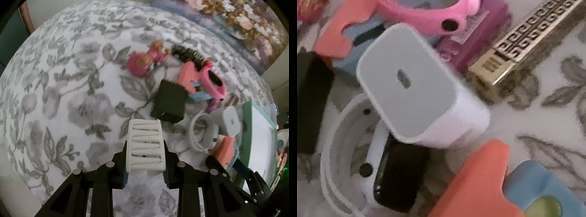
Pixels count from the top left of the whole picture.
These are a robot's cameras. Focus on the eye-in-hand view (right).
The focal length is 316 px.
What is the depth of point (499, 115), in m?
0.148
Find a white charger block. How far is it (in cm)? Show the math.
Pixel: (415, 89)
Opposite edges: (385, 124), (449, 66)
Size in the image = √((449 − 385)² + (124 − 66)²) = 86 px
True size ≈ 2.8 cm
Distance = focal length × true size ÷ size in the image = 316 × 2.8 ÷ 86 = 10.3 cm
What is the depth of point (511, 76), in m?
0.140
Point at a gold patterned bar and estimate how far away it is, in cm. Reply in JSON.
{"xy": [534, 37], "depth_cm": 13.8}
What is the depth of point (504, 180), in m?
0.109
